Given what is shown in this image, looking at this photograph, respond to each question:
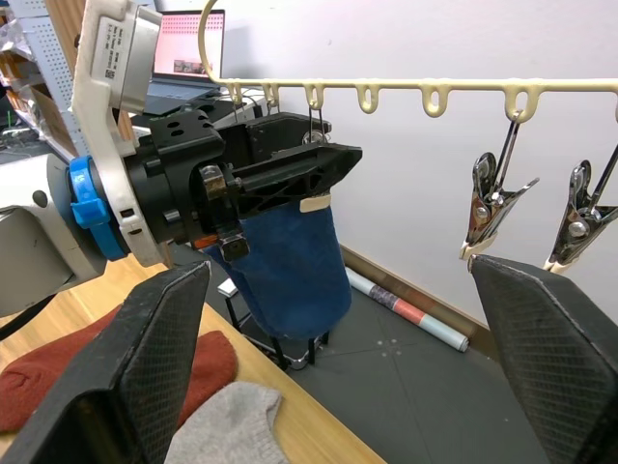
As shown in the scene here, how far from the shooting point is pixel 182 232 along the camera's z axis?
175mm

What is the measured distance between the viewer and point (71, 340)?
14.87 inches

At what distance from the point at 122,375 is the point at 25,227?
12.1 cm

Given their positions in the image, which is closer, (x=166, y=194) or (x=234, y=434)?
(x=166, y=194)

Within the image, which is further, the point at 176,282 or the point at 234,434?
the point at 234,434

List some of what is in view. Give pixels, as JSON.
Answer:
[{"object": "blue sock", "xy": [290, 255]}]

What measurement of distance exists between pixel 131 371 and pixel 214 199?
110 mm

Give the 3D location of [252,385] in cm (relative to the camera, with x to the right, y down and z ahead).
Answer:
(-5.2, 14.3, 34.2)

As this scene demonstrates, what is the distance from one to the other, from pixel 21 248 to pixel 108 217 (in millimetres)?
33

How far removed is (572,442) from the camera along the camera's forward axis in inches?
2.61

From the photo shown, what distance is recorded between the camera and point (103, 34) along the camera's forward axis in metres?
0.14

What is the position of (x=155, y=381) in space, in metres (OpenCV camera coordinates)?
(-0.028, 0.028, 0.069)

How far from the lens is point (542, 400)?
7.4 cm

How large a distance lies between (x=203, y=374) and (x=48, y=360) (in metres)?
0.15

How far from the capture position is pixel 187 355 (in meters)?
0.09

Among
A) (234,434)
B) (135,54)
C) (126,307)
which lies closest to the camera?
(126,307)

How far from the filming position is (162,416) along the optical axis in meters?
0.07

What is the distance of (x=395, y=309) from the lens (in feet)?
3.85
